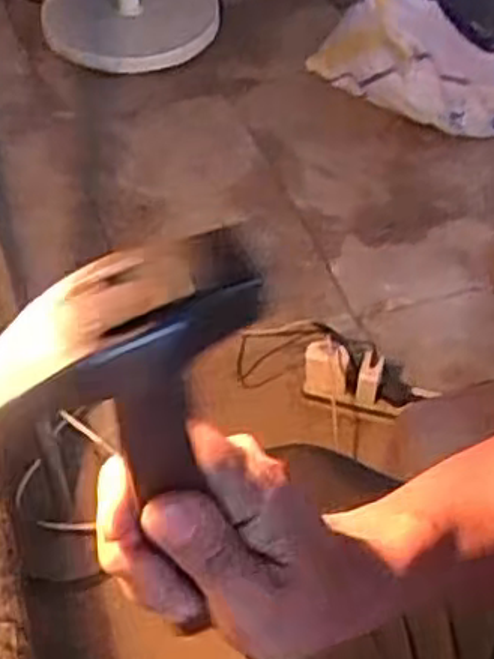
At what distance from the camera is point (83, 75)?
1.56 m

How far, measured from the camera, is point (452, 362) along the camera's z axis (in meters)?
1.20

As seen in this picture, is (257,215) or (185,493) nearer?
(185,493)

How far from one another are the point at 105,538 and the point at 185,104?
1.31 metres

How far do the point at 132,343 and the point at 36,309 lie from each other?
0.03 m

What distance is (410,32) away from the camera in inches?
58.90

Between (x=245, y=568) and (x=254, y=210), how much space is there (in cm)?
112.7

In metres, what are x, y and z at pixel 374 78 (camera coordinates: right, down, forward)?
(0.198, -0.385, 1.494)

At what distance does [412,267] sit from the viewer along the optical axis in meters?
1.34

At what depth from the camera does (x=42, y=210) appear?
1.39 metres

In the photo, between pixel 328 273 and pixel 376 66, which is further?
pixel 376 66

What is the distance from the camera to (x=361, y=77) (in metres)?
1.55

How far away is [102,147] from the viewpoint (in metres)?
1.47

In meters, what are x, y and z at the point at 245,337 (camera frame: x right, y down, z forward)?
(-0.002, 0.011, 1.176)

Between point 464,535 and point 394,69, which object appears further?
point 394,69

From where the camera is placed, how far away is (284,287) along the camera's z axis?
4.316 ft

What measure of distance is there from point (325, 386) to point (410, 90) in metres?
0.58

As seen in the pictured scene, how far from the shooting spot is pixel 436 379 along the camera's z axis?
3.886 ft

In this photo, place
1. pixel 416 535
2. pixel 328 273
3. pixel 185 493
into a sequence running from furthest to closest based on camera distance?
pixel 328 273 → pixel 416 535 → pixel 185 493

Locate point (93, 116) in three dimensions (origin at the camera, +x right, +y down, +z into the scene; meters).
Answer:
(-0.245, -0.336, 1.508)

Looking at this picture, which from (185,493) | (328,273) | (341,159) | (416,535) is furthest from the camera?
(341,159)

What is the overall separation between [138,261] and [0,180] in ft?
4.15

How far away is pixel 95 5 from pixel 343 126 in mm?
496
